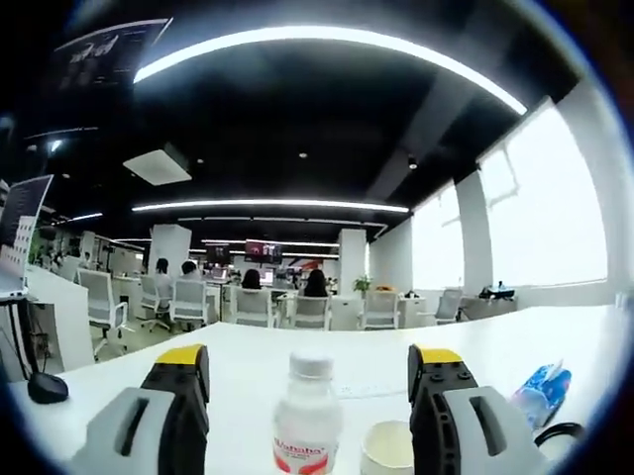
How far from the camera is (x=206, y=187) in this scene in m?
3.692

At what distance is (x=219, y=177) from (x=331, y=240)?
2965 millimetres

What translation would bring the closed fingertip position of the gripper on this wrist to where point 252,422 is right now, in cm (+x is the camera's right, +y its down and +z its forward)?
(-9.3, 22.0, 11.3)

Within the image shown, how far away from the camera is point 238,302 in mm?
2402

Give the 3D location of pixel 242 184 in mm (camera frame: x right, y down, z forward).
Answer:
(-1352, -1258, 3726)

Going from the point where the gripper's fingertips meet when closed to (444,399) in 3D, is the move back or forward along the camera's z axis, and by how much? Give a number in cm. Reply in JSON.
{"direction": "back", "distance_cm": 7.5}

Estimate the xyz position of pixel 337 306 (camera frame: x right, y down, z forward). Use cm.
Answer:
(34.8, 80.1, 292.9)

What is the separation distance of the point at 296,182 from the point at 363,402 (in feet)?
12.331

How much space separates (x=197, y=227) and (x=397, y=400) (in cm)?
545.4

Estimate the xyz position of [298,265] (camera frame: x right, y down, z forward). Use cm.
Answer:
(-32.6, 35.0, 478.5)

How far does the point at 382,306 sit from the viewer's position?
2.725 metres

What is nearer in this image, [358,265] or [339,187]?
[339,187]

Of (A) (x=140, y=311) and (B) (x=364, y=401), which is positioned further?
(A) (x=140, y=311)

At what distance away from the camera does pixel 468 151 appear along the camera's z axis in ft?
7.361

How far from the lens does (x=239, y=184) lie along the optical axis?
12.225 feet

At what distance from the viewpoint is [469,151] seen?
87.92 inches

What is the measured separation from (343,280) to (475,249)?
9.343ft

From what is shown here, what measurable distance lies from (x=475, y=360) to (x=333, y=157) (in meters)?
3.122

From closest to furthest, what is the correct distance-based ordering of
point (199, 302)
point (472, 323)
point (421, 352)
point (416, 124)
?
point (421, 352) → point (472, 323) → point (416, 124) → point (199, 302)

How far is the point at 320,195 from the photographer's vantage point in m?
4.154

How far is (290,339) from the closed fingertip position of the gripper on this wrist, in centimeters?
70.3

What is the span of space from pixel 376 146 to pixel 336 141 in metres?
0.590

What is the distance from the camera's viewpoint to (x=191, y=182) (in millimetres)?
3470

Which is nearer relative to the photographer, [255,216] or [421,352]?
[421,352]

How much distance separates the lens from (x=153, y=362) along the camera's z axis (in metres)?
0.346

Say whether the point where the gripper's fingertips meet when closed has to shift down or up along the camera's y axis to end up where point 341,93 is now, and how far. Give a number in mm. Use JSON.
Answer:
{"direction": "up", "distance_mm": 1763}

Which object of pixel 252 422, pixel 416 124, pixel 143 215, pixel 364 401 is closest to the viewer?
pixel 252 422
